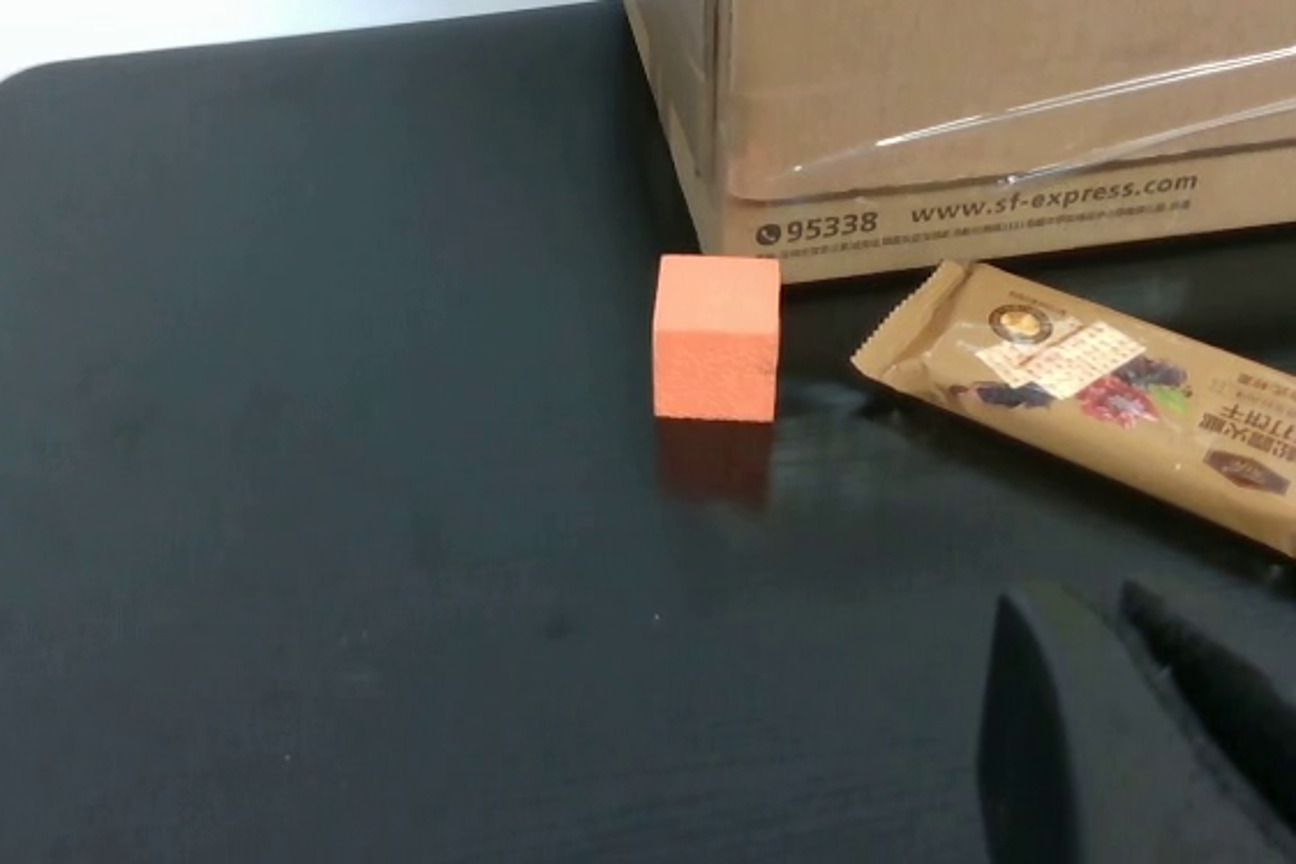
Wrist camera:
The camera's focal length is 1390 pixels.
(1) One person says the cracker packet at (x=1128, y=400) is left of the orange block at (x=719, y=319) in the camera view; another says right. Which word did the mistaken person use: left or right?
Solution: left
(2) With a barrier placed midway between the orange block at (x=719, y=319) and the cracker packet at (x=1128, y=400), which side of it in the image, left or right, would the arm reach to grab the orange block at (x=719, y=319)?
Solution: left
